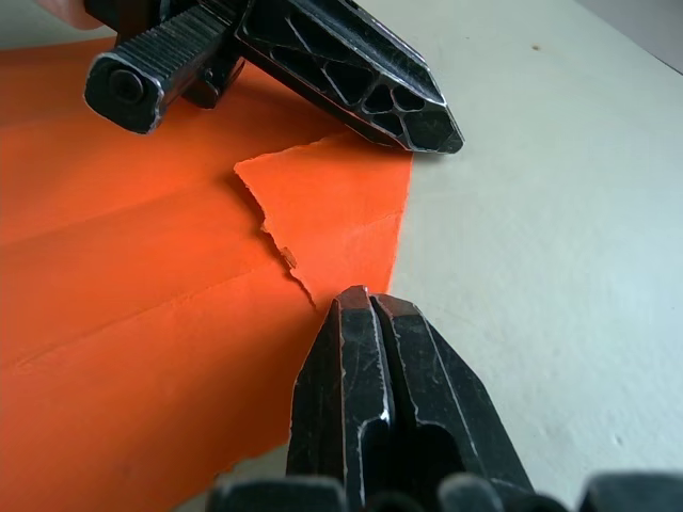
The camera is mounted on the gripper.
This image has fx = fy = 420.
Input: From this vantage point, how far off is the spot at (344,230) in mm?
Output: About 112 millimetres
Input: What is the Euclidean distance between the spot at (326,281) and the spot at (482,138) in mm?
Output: About 84 millimetres
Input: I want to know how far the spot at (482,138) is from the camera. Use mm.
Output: About 149 millimetres
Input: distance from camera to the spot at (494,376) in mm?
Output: About 100 millimetres
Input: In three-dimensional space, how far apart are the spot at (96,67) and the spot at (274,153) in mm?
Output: About 53 millimetres
